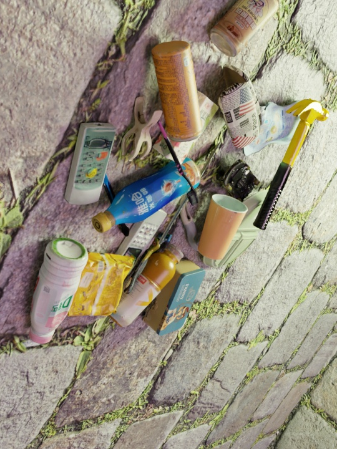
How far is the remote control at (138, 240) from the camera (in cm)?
108.2
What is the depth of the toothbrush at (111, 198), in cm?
97.5
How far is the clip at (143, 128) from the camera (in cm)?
90.6
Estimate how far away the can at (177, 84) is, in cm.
88.0
